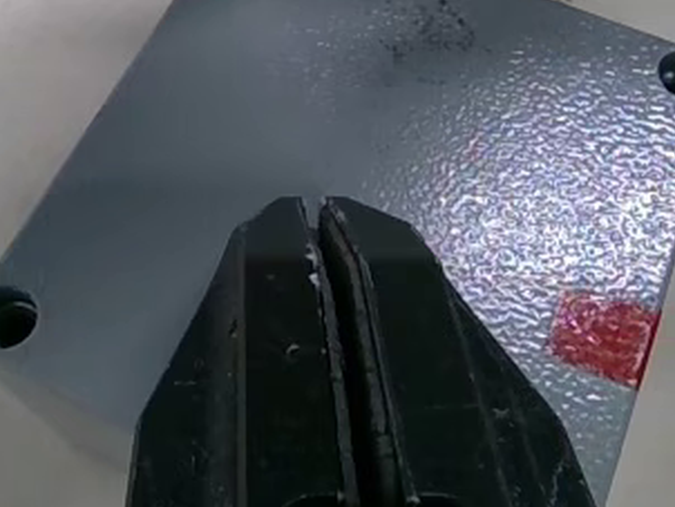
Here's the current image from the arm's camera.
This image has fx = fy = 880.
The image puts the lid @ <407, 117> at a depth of 116 millimetres.
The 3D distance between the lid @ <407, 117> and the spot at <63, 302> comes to 57 millimetres.
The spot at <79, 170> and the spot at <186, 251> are 34 millimetres apart.
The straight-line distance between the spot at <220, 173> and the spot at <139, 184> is 18 millimetres.
